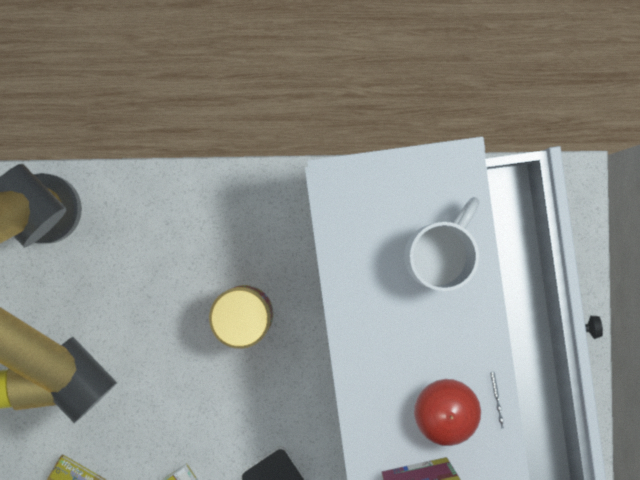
How far away does the spot at pixel (92,405) sit from the point where this was shot, in cm? Number only.
140
Of the spot at pixel (597,92) and the spot at pixel (352,430), which one is farther from the camera?
spot at pixel (597,92)
What's the camera depth reading for the can @ (241,316), in cm? Number only.
148
Tell me the distance between the camera and the mug @ (444,252). (Unit: cm) Number only.
132
what is distance of the spot at pixel (231,293) to the camera
(Unit: cm) Number only.
148
At what distance from the camera does the spot at pixel (369,447) appear, in cm? Number only.
133
Out of the spot at pixel (243,73) and the spot at pixel (517,240), which one is the farther away?
spot at pixel (243,73)
For the log: distance between the spot at pixel (517,240) and the mug @ (444,252), in cm? Number only.
16
